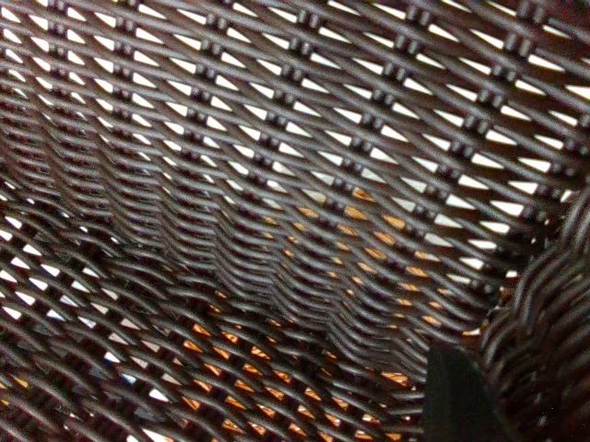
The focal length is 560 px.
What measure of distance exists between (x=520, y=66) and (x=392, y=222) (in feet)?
0.167

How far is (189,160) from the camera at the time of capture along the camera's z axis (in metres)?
0.176

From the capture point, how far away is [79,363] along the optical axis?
0.613 feet

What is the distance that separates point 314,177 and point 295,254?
0.028 metres

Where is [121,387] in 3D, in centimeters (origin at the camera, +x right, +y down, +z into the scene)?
(-5.4, 5.2, 18.1)

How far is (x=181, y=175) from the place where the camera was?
180 millimetres

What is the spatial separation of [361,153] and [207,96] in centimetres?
4.8

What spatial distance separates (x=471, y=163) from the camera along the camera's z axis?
0.470 feet

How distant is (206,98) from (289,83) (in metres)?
0.027

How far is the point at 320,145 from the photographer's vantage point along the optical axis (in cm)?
15.5

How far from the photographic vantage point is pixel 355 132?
0.150 meters

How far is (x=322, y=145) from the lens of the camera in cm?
15.5

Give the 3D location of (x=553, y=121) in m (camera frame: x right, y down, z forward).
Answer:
(0.062, -0.025, 0.133)

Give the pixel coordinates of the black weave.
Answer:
(277, 184)

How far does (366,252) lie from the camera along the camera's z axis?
0.164m
